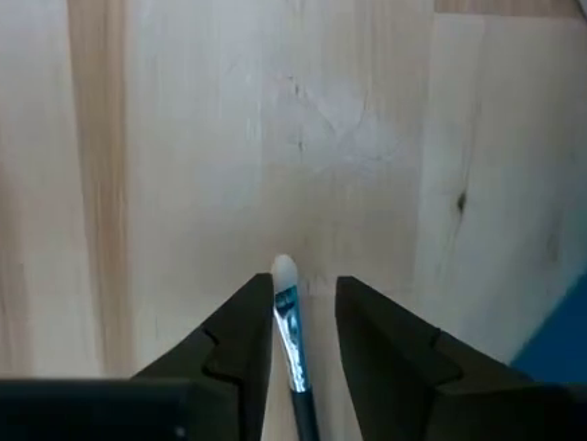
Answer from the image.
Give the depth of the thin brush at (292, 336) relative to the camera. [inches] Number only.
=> 4.7
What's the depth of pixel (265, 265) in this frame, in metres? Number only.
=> 0.115
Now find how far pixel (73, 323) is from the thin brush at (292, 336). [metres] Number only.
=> 0.057
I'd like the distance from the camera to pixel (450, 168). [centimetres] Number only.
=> 12.1
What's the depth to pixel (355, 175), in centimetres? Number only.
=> 11.5
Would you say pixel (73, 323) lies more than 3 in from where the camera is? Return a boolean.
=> true
